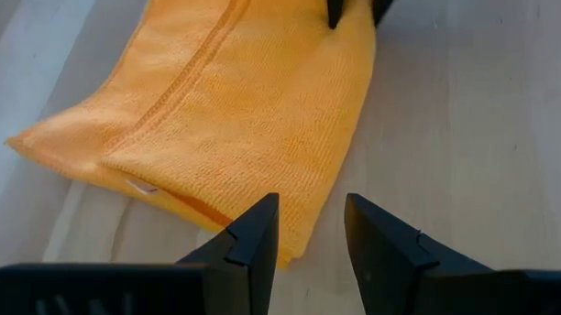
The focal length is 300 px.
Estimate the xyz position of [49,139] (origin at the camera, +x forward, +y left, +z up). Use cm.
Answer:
(19.6, 15.2, 1.2)

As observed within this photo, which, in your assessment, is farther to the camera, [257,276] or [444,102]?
[444,102]

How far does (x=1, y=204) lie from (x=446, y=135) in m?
0.29

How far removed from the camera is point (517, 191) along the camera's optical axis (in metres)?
0.16

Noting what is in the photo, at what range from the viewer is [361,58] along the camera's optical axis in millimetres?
196

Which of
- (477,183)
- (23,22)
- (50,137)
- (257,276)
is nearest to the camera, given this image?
(257,276)

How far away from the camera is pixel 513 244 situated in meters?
0.15

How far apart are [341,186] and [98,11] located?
253 millimetres

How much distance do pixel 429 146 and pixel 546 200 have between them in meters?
0.07

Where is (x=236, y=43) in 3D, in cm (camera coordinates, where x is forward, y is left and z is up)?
(21.5, 3.2, 8.3)

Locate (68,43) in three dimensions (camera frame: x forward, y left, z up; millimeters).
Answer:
(246, 175, 94)

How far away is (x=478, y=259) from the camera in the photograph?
15.4cm

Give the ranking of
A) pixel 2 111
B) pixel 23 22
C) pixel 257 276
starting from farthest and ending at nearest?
pixel 23 22
pixel 2 111
pixel 257 276

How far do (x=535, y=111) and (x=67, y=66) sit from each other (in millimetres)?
335

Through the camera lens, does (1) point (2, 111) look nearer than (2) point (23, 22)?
Yes

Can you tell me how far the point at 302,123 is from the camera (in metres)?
0.18

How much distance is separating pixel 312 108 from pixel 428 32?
0.10 meters

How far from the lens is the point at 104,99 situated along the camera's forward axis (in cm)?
21.3

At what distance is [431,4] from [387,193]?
15.0cm

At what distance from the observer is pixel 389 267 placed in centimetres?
7.1

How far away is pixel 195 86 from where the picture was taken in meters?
0.20

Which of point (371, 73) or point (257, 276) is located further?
point (371, 73)

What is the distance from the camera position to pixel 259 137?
0.19 m
